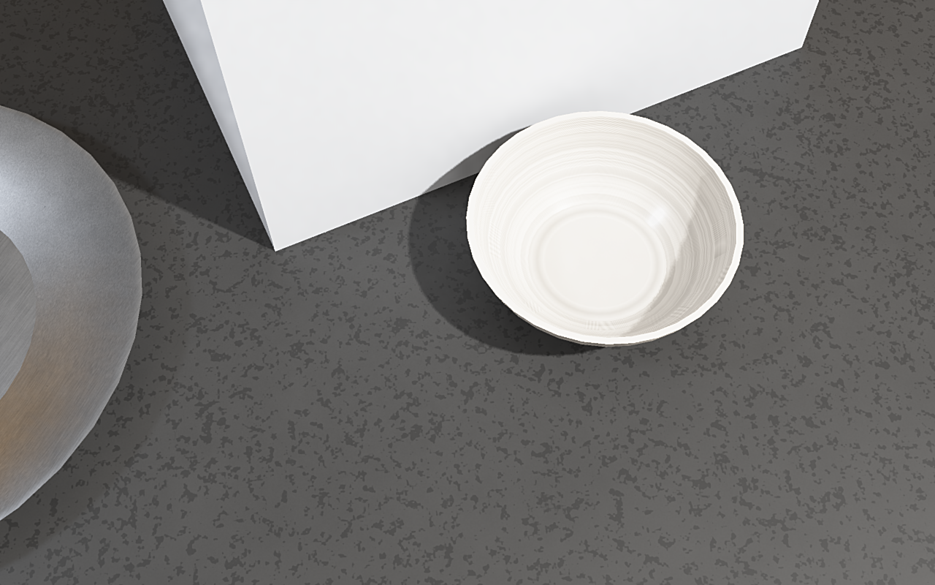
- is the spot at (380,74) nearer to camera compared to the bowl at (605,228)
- yes
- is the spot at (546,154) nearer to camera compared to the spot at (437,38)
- no
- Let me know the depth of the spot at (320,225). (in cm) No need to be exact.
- 55 cm
